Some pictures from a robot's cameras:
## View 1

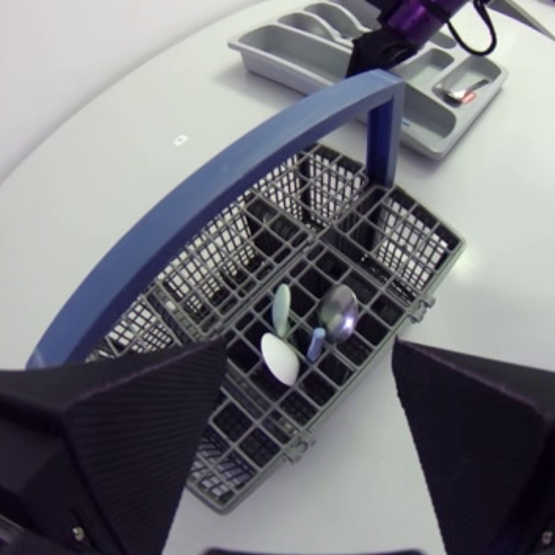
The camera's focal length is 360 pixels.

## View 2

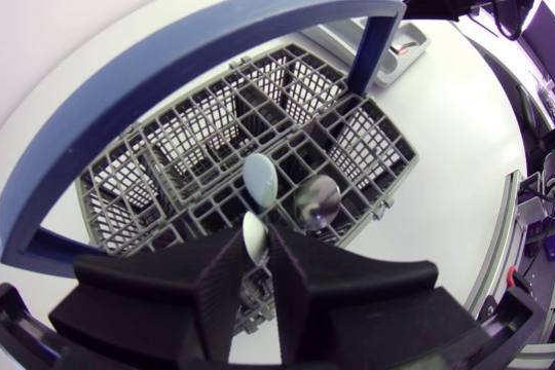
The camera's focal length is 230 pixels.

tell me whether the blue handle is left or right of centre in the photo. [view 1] right
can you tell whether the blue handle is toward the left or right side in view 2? left
